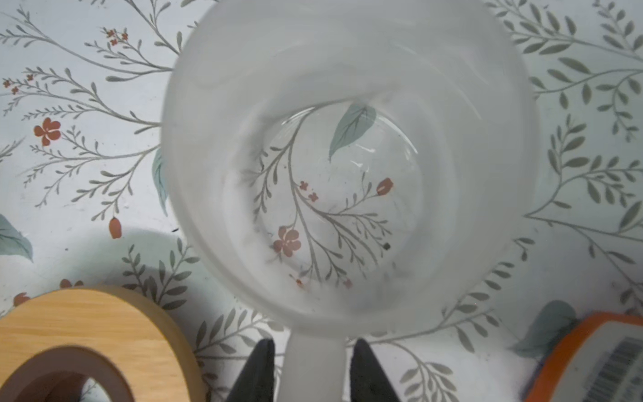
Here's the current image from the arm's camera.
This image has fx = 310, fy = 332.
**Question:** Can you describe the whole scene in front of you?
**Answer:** A frosted, translucent white container is right in front of me, with its handle between my dark gripper fingers. Beneath it is a pale surface printed with leafy branches and small reddish flowers. A tan ring-shaped object sits at the lower left, and part of an orange and white object shows at the lower right.

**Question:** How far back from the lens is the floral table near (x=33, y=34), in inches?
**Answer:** From where the picture was taken, the floral table near (x=33, y=34) is about 6.4 inches away.

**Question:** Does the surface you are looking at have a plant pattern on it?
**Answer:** Yes, it does.

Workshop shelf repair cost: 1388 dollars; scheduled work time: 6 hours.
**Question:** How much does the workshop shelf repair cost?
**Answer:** 1388 dollars.

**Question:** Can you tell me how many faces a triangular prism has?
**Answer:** A triangular prism has five faces.

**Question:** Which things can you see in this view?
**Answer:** I can see a frosted white container, a tan ring-shaped object, part of an orange and white object, a floral-patterned surface and my dark gripper fingers.

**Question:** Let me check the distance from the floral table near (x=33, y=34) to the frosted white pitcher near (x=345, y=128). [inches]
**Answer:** The 3D distance between the floral table near (x=33, y=34) and the frosted white pitcher near (x=345, y=128) comes to 7.2 inches.

